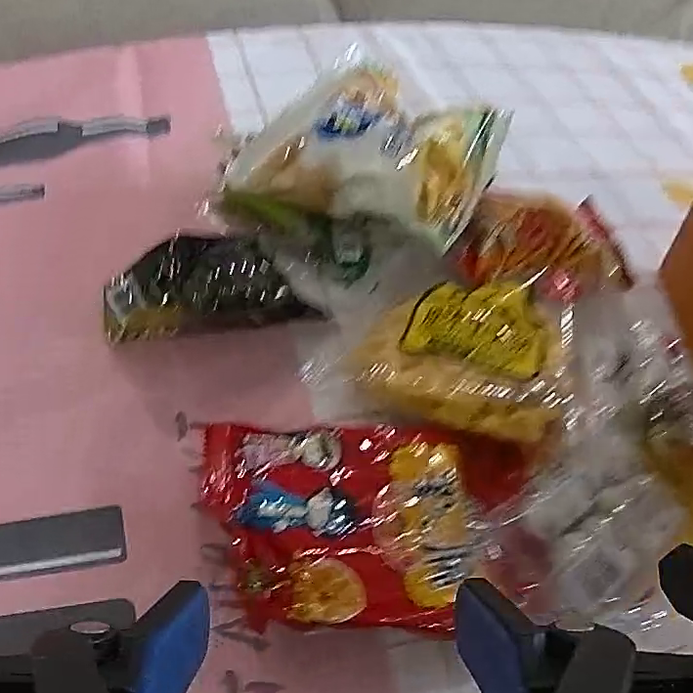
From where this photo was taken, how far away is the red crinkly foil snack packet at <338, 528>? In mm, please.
around 241 mm
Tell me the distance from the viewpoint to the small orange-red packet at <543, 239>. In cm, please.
around 32.1 cm
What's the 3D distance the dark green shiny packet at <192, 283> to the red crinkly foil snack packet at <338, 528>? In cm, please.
around 12.5 cm
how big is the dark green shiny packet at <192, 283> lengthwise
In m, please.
around 0.079 m
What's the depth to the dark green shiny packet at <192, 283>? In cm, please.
around 29.9 cm
